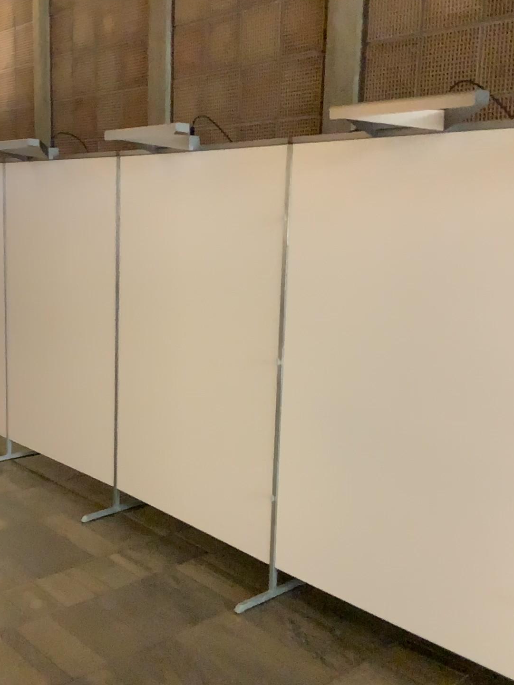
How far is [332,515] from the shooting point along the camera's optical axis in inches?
120

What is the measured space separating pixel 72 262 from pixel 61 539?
1.54 m

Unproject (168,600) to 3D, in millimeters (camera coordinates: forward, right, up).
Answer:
(3225, -379, -1100)

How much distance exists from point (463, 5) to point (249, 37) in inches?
43.7

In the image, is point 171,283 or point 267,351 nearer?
point 267,351

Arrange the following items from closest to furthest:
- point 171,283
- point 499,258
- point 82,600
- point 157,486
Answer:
point 499,258, point 82,600, point 171,283, point 157,486

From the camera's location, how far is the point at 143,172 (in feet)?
12.4

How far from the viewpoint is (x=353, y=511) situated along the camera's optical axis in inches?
116

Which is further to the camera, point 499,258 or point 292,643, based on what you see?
point 292,643

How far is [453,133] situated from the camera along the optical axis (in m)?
2.52

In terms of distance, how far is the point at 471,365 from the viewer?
255 cm

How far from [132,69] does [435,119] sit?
91.0 inches

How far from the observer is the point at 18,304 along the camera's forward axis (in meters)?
4.84

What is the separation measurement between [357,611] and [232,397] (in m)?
1.04

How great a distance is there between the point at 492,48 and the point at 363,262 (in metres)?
0.86

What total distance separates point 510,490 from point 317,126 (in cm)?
167

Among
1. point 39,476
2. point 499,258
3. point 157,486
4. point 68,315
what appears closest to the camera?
point 499,258

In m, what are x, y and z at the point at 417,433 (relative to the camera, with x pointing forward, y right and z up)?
(2.72, 0.57, -0.32)

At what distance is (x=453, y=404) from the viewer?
261 centimetres

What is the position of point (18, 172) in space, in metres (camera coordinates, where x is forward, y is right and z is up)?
(4.68, -1.49, 1.06)

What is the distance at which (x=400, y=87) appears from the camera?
9.66ft

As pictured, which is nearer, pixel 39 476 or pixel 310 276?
pixel 310 276

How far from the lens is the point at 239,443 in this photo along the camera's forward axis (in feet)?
11.1
